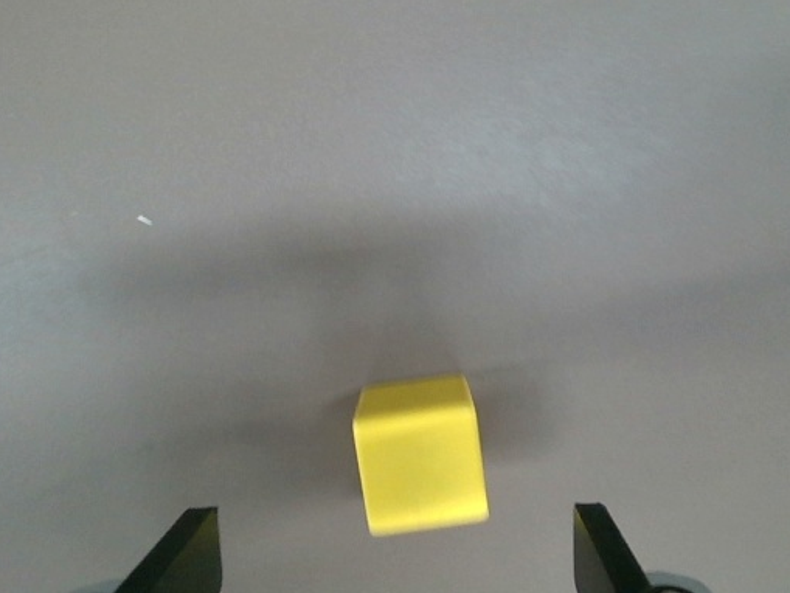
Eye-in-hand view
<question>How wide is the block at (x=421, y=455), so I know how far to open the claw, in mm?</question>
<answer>51 mm</answer>
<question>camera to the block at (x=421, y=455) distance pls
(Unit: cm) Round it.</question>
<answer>24 cm</answer>
